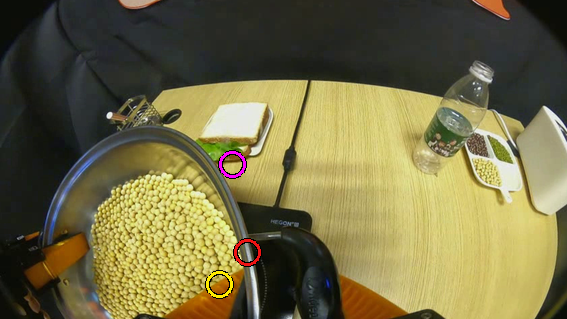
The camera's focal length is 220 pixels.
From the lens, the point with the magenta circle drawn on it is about 37.7 centimeters away.
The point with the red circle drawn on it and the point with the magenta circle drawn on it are 29.3 centimeters apart.
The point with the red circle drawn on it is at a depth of 9.6 centimeters.
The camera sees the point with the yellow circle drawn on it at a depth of 10.4 centimeters.
